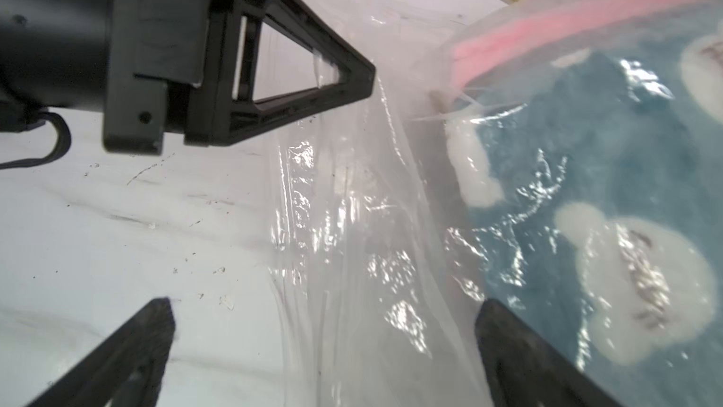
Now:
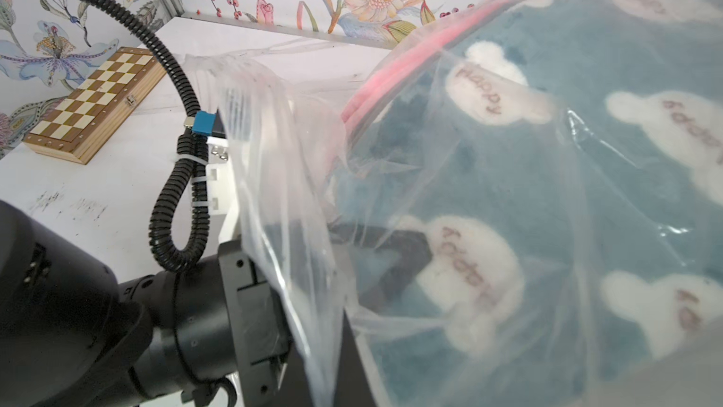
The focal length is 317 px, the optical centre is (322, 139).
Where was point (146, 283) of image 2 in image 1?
moved
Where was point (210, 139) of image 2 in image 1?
moved
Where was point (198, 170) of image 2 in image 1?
moved
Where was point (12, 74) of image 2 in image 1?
out of view
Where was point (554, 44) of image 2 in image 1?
out of view
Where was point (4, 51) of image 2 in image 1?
out of view
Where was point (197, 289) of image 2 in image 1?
moved
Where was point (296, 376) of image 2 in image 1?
on the gripper
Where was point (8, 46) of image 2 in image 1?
out of view
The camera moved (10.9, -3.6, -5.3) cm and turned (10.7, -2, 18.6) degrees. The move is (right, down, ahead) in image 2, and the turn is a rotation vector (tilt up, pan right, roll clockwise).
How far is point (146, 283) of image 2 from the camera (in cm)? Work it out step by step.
Same point in image 1: it moved, so can't triangulate
Depth ≈ 16.9 cm
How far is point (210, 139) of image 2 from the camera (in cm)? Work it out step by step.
Same point in image 1: it moved, so can't triangulate
Depth ≈ 19.5 cm
